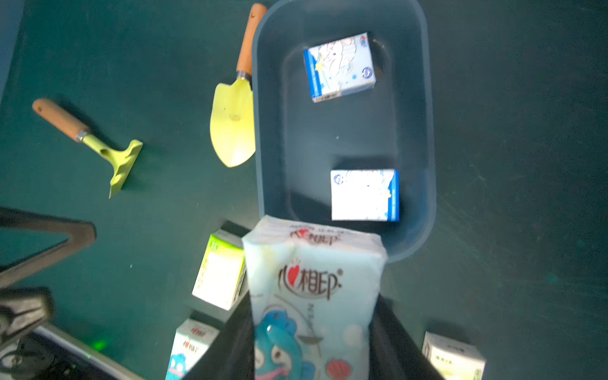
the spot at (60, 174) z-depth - 32 cm.
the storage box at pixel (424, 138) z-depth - 20 cm.
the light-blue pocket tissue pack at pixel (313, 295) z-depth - 7 cm.
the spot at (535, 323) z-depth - 24 cm.
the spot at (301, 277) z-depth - 7 cm.
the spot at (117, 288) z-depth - 31 cm.
